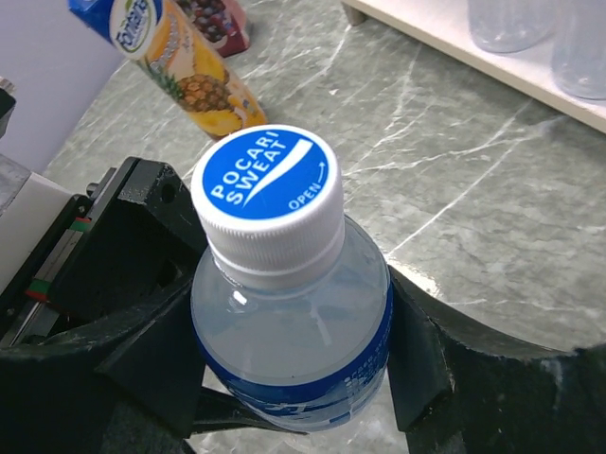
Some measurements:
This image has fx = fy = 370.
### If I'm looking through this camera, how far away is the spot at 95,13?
31.7cm

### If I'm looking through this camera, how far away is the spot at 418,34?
36.4cm

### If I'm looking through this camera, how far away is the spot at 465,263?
32.2cm

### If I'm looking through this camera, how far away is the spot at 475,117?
36.8cm

